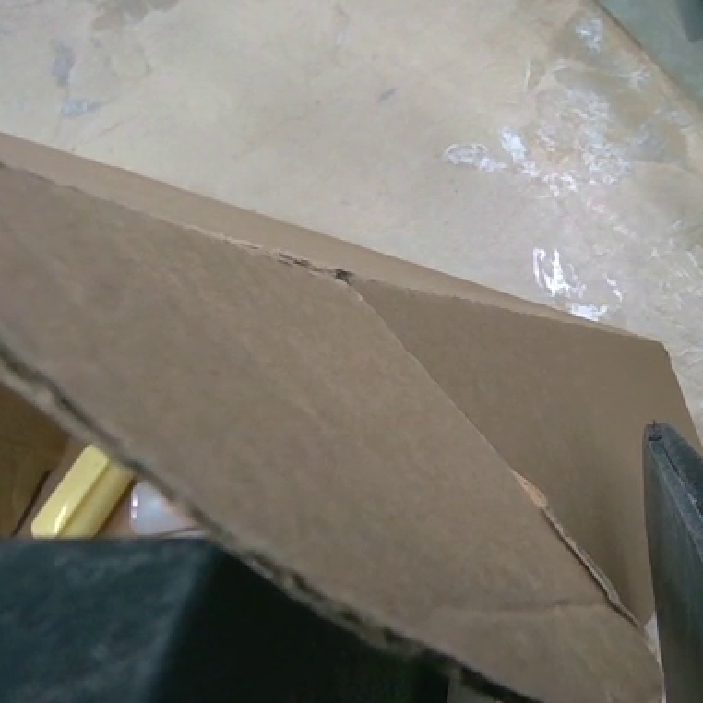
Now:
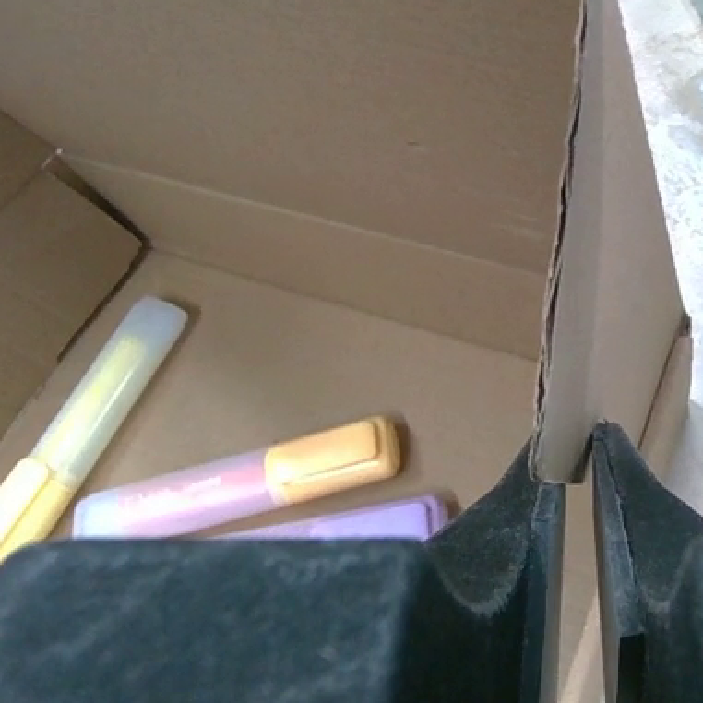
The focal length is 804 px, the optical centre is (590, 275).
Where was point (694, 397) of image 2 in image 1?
[633, 300]
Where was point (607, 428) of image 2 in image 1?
moved
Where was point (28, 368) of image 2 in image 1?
[40, 429]
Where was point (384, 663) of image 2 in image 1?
on the gripper
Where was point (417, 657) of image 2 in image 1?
on the gripper
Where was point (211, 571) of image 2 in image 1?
on the gripper
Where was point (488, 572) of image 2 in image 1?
on the gripper
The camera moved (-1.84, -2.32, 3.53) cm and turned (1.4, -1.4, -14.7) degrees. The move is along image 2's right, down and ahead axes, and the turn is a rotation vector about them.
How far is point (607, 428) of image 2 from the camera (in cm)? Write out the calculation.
Same point in image 1: it moved, so can't triangulate
Depth by eye: about 13.4 cm
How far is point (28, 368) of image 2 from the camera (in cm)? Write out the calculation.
Same point in image 1: (40, 429)
Lens distortion: too large to triangulate
Depth by eye: about 31.3 cm
